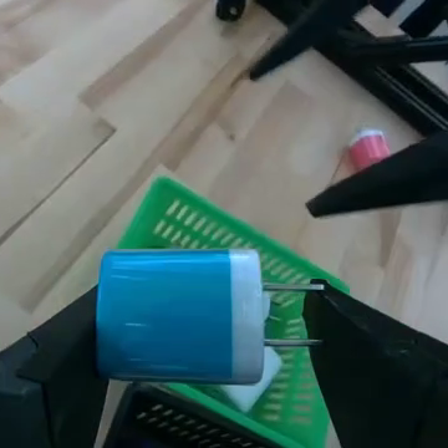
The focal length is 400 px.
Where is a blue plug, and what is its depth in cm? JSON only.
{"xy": [183, 315], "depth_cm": 8.1}
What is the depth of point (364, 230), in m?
0.381
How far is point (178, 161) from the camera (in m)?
0.337
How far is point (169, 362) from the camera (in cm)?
8.0
